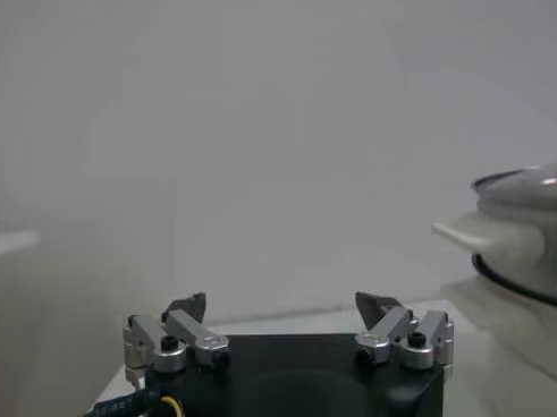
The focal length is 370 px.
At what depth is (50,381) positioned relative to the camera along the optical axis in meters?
0.661

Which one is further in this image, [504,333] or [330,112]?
[330,112]

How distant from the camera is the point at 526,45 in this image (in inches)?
23.44

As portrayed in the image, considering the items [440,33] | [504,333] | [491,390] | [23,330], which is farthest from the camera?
[23,330]

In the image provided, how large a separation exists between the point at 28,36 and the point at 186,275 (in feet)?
1.587

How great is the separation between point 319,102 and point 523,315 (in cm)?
43.7

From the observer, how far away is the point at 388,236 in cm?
63.3

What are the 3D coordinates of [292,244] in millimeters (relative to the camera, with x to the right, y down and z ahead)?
(22, 61, 635)

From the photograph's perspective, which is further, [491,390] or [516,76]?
[516,76]

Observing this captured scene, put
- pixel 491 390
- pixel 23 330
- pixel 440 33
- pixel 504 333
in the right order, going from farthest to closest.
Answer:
pixel 23 330 > pixel 440 33 > pixel 491 390 > pixel 504 333

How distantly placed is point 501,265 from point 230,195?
426 mm

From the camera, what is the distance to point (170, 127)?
61.7cm

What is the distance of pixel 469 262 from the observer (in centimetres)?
63.1

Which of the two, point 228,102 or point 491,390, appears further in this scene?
point 228,102

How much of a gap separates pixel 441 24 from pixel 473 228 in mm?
449

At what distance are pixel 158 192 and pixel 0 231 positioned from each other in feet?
0.974

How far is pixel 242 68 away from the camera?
60.6 cm

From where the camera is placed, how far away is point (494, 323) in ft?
0.904

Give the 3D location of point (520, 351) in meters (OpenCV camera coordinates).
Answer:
(0.182, 0.108, 0.286)

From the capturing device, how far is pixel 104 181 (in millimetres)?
627

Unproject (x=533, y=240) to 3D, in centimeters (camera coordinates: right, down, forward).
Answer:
(16.4, 2.1, 24.5)

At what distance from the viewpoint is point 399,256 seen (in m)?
0.636

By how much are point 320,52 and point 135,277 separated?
49.0 centimetres
